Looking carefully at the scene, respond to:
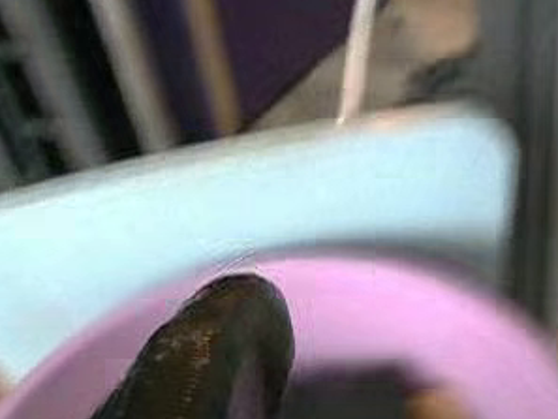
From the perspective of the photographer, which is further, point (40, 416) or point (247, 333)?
point (40, 416)

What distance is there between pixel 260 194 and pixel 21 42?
0.711 metres

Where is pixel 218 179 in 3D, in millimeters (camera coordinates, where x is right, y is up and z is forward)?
(-35, 17, 473)

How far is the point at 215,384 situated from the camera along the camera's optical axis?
7.2 cm

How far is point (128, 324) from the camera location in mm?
455

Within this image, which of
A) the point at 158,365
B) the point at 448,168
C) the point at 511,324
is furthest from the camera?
the point at 448,168

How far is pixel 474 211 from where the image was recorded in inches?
19.60

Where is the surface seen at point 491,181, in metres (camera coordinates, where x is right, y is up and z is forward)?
(0.140, 0.019, 0.494)

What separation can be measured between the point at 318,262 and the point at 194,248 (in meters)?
0.079

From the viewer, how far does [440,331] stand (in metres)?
0.457

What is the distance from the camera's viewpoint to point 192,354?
0.075 meters

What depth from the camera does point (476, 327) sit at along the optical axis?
17.37 inches

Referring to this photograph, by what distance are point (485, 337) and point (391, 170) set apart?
0.390 feet

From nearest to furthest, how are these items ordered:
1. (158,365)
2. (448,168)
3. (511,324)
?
1. (158,365)
2. (511,324)
3. (448,168)

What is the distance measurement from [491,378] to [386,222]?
119 millimetres

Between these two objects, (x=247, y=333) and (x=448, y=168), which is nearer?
(x=247, y=333)

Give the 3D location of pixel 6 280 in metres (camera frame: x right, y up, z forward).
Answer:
(-0.168, -0.046, 0.500)

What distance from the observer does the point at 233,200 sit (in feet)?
1.565

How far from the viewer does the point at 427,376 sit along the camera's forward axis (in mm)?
476

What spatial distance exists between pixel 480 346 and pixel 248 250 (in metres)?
0.156

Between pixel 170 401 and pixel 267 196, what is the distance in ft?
1.339

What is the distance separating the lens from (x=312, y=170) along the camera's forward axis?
47.2 centimetres
